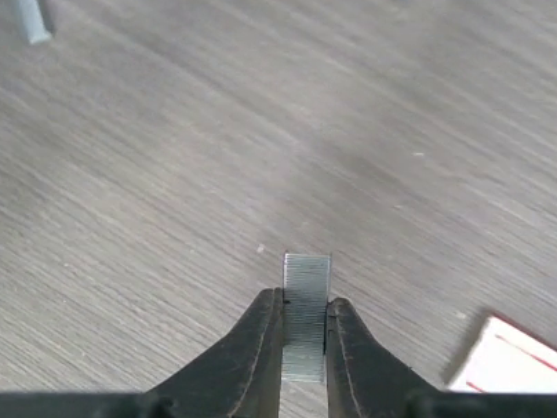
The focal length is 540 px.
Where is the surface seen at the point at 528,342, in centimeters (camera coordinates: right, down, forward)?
(11.4, 6.1, 23.5)

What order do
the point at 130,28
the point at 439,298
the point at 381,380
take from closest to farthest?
the point at 381,380 → the point at 439,298 → the point at 130,28

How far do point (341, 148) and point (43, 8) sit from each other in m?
0.16

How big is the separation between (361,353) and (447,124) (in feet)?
0.56

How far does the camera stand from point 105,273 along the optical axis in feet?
0.86

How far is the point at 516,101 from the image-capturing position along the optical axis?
239 mm

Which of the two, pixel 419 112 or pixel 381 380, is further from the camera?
pixel 419 112

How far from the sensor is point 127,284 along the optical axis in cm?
26.2

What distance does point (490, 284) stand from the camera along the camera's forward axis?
0.785 ft

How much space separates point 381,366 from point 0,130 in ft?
0.80

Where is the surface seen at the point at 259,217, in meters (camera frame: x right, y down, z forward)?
(-0.008, 0.004, 0.254)

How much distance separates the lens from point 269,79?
25.4 centimetres

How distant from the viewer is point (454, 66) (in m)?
0.24

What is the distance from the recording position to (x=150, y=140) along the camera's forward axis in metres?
0.26

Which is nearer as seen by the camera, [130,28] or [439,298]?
[439,298]

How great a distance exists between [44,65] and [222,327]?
0.495ft

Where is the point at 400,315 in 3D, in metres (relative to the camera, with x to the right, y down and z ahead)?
(0.057, 0.049, 0.245)

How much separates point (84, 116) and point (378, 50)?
0.14 metres

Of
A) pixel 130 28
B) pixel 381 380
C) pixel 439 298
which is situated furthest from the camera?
pixel 130 28

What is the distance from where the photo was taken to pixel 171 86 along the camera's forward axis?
26.0 cm

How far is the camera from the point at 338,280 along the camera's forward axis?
0.25 m

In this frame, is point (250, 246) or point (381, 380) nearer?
point (381, 380)

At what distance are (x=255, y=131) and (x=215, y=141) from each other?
1.9 centimetres
